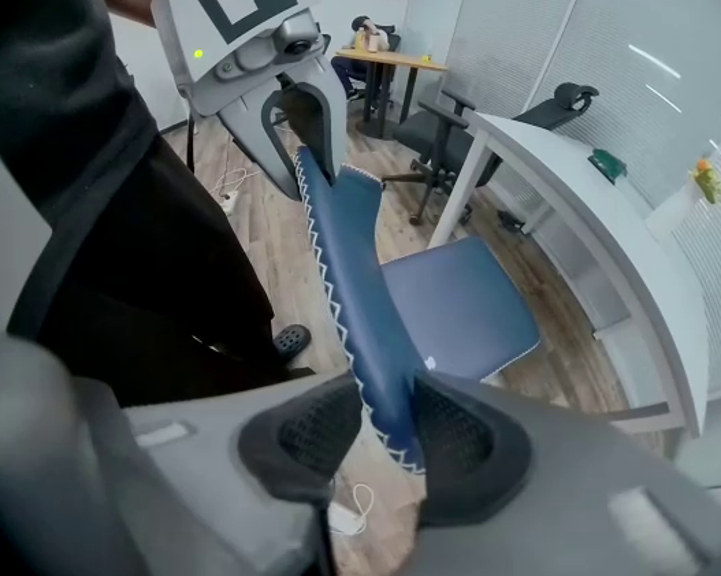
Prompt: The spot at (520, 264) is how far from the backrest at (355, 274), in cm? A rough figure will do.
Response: That's roughly 142 centimeters.

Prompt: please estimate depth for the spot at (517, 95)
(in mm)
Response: 802 millimeters, roughly.

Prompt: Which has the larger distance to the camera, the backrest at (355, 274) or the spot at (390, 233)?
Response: I think the spot at (390, 233).

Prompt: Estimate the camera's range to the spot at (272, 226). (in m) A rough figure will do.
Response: Roughly 1.13 meters.

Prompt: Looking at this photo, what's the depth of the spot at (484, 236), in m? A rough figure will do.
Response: Close to 1.17 meters.

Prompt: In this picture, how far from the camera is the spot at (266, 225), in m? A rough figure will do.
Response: About 1.14 meters from the camera.

